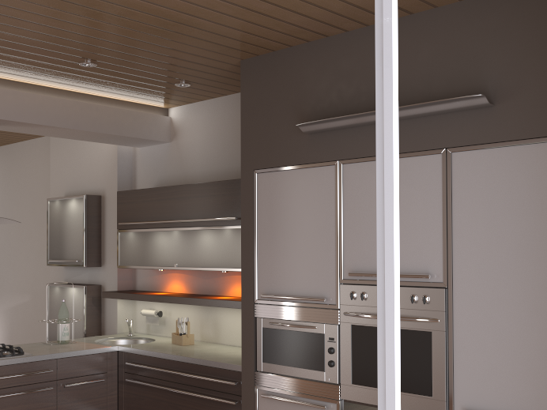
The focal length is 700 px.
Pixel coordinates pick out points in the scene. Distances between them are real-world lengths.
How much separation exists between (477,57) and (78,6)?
1.80 m

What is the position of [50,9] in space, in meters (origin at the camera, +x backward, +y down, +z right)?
(-3.21, -0.90, -1.03)

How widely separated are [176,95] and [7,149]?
3062 mm

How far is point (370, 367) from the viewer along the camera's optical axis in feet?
11.3

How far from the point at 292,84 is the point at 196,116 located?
1573 mm

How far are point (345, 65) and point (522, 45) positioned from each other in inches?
35.8

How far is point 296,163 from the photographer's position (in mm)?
3825

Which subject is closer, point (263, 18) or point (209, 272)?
point (263, 18)

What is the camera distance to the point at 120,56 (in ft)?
13.2

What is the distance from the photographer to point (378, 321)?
1.49 meters

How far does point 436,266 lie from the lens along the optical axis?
3.25 metres

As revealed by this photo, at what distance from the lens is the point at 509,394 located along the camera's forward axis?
9.84 feet

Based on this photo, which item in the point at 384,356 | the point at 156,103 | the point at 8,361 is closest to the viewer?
the point at 384,356

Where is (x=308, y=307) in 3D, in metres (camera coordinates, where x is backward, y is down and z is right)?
(-3.74, 0.55, 0.19)

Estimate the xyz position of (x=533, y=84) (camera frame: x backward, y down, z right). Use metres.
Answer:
(-2.99, -0.49, 1.07)

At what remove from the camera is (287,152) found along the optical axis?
12.7 ft

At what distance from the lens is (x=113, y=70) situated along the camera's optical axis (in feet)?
14.2

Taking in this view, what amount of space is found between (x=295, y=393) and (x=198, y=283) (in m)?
1.64

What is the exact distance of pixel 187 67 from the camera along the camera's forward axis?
4283mm

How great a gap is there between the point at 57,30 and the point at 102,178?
2.42 metres

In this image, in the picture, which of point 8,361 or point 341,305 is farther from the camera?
point 8,361

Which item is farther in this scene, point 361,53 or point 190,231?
point 190,231

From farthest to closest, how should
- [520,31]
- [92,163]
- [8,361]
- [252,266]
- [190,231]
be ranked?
[92,163]
[190,231]
[8,361]
[252,266]
[520,31]
